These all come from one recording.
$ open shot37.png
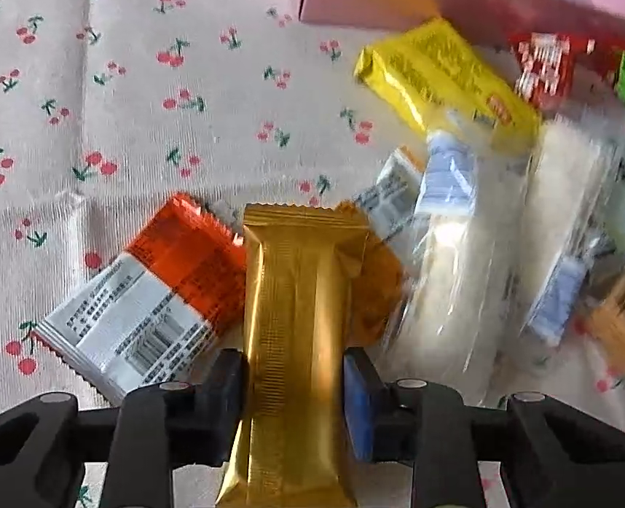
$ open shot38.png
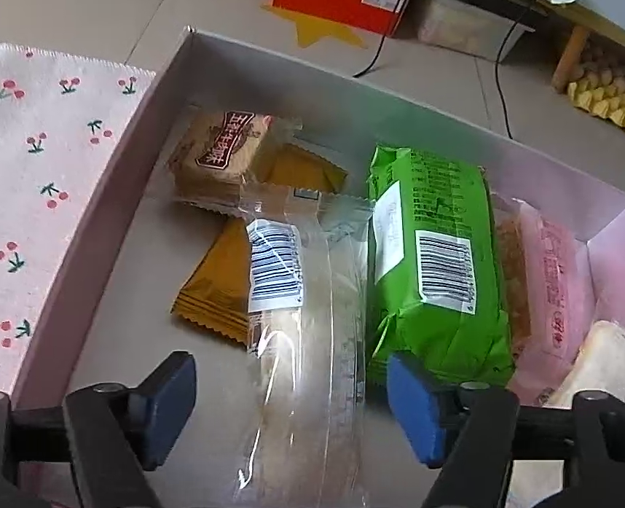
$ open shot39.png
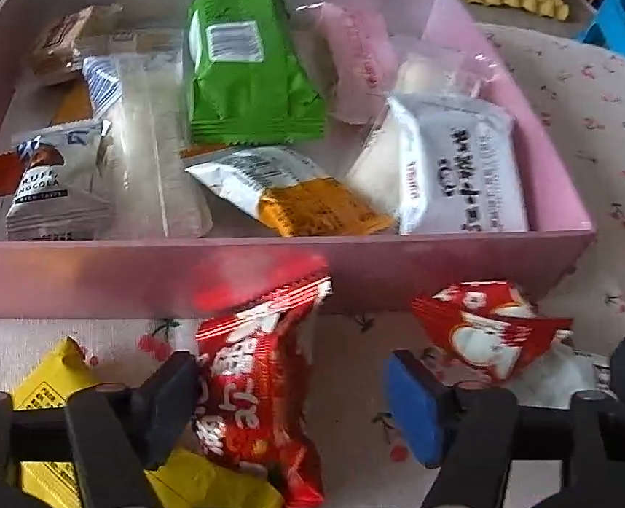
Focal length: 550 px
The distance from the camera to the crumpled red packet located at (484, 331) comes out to 6.2 inches.
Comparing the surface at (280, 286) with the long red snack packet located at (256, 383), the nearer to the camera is the long red snack packet located at (256, 383).
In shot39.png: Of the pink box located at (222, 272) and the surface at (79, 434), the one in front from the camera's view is the surface at (79, 434).
